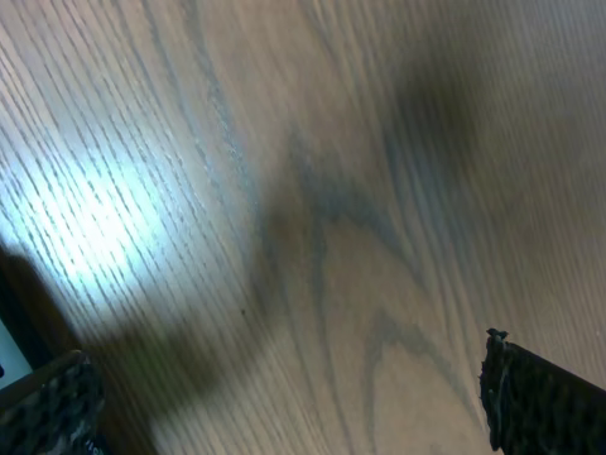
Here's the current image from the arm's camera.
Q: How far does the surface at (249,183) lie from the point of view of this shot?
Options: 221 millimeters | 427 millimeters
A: 221 millimeters
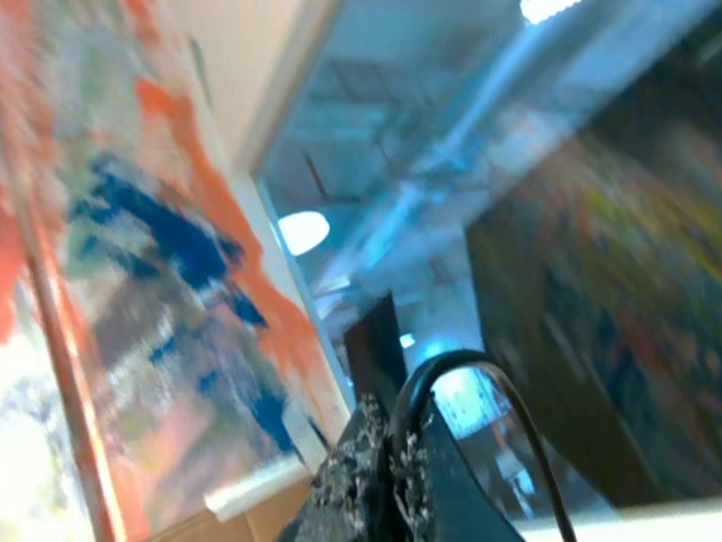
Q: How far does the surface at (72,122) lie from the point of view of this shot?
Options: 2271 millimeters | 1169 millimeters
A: 1169 millimeters
